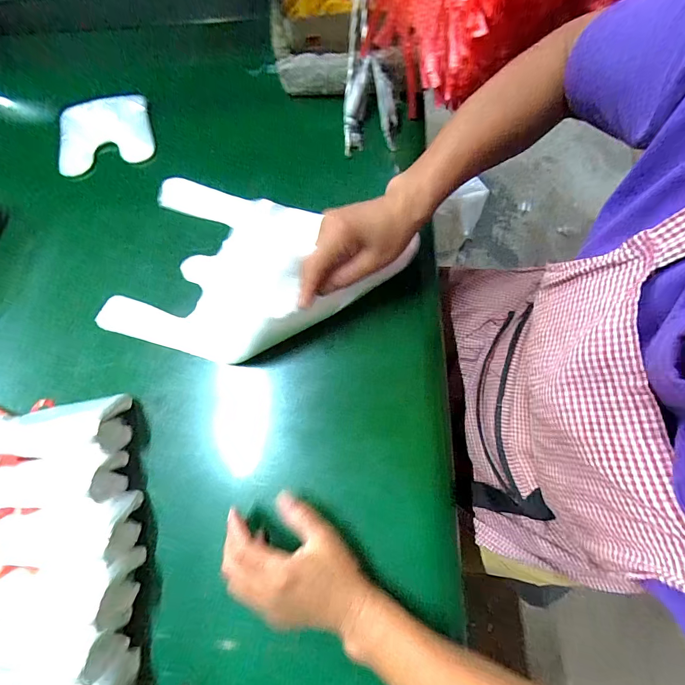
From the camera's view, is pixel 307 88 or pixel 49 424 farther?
pixel 307 88

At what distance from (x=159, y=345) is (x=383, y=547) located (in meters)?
0.318

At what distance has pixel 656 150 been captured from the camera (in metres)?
0.216

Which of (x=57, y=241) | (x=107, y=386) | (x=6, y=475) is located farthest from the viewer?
(x=57, y=241)

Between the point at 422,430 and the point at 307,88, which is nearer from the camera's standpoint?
the point at 422,430

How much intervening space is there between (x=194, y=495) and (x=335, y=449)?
0.504ft

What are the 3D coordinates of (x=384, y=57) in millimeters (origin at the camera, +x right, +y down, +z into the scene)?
(50, -341, 437)

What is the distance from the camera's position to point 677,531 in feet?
0.616

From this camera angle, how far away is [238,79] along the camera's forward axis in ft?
1.789

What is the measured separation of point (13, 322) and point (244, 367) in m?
0.297

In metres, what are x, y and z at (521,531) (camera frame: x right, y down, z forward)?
(0.210, 0.222, 0.428)

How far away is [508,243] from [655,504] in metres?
1.073

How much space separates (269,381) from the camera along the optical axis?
39.7cm

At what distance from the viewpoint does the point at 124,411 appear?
1.263ft

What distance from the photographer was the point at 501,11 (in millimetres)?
326

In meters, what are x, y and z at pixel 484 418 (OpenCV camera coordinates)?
(0.168, 0.090, 0.433)

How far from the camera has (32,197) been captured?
18.85 inches

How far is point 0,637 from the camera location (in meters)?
0.299

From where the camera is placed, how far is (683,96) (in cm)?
20.1

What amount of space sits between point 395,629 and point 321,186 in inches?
25.31

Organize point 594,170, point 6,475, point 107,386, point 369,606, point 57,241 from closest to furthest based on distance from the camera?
point 369,606, point 6,475, point 107,386, point 57,241, point 594,170

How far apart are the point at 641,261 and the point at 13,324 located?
61.8cm

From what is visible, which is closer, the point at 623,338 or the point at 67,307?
the point at 623,338
